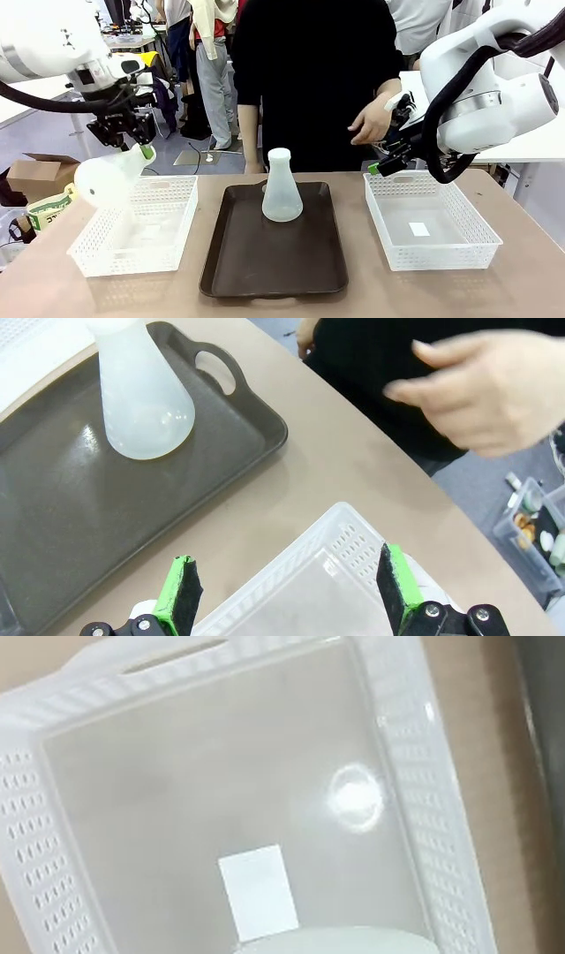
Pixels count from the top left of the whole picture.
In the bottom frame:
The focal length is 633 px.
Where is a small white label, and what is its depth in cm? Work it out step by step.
Location: (260, 888)
Opposite edges: (229, 900), (288, 885)
Size in pixels = sqrt((288 - 229)^2 + (900 - 885)^2) = 61 px
Real size: about 3.4 cm
Distance = focal length * real size / size in pixels = 633 * 3.4 / 61 = 35.3 cm
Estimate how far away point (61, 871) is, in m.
0.324
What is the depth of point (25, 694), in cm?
24.9
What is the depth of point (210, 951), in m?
0.359
